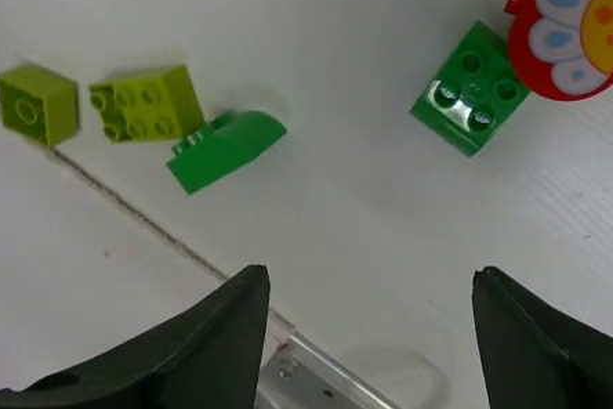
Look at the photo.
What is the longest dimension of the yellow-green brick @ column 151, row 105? 0.05 metres
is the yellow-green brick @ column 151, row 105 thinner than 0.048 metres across yep
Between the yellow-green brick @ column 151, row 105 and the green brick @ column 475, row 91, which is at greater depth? the yellow-green brick
